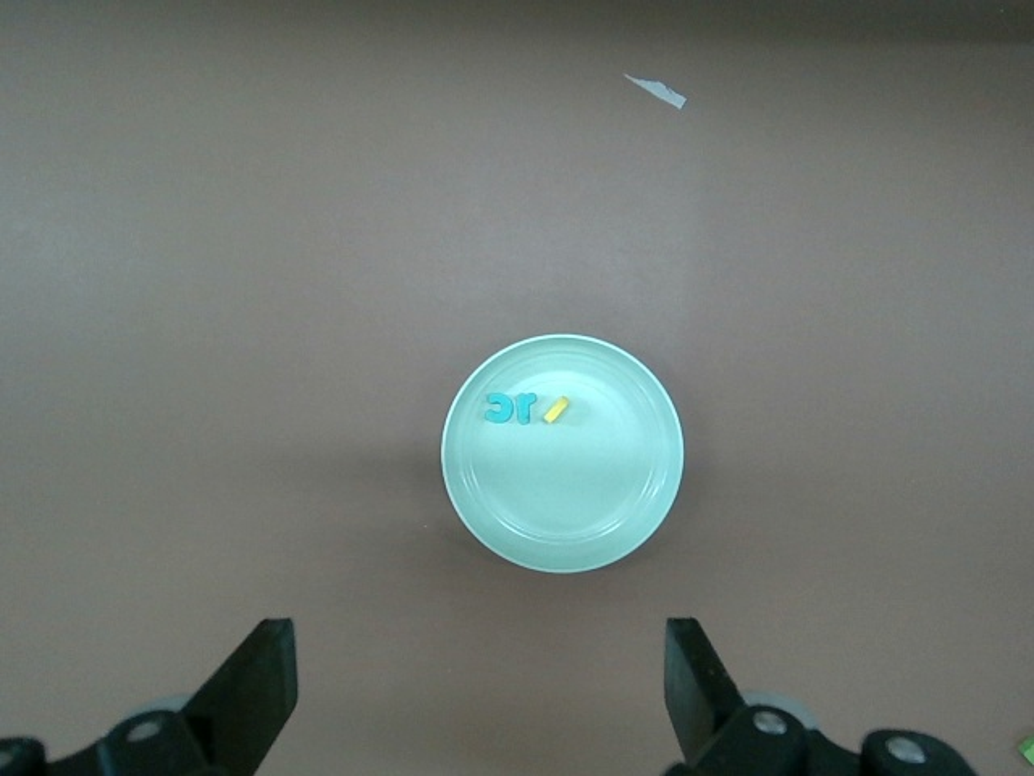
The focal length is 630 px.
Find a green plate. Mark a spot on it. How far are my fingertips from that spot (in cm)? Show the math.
Where the fingertips would meet: pixel (482, 631), depth ≈ 16.4 cm
Green plate: pixel (566, 493), depth ≈ 53.3 cm
Forward = object depth - fingertip depth = 53.3 - 16.4 = 36.9 cm
Right of the fingertips ≈ 4.8 cm
Down from the fingertips ≈ 2.2 cm
Total distance = √(forward² + right² + down²) = √(36.9² + 4.8² + 2.2²) = 37.3 cm
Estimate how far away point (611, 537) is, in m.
0.526
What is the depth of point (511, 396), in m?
0.528
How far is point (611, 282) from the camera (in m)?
0.526
